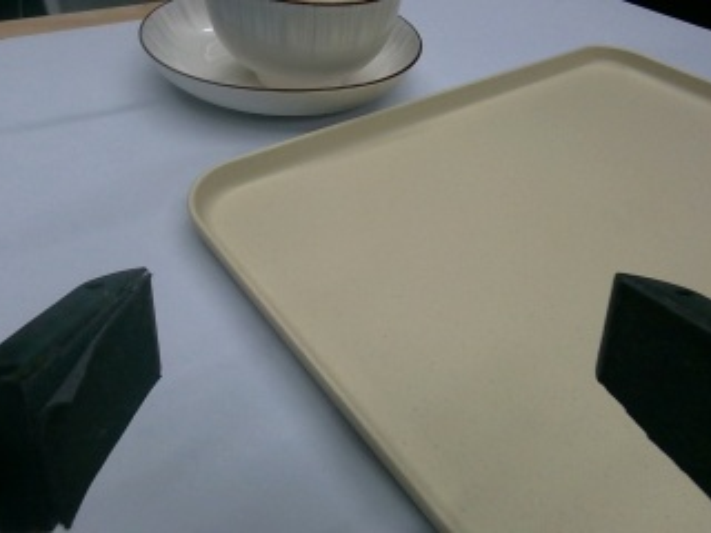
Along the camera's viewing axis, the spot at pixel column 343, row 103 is 27.6cm out.
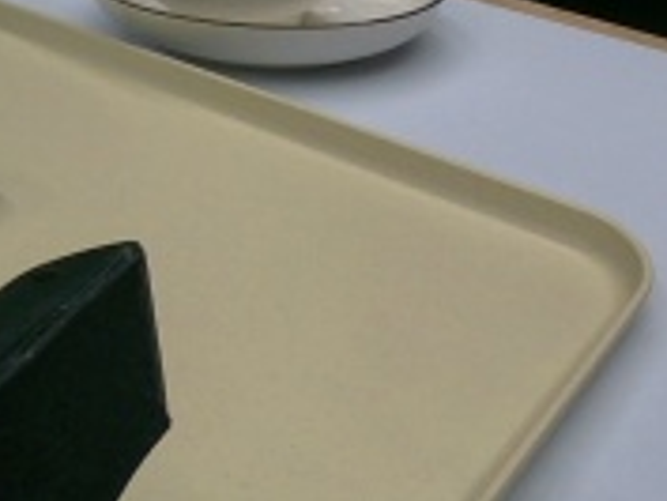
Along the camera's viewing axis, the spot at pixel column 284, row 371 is 21.2cm out.
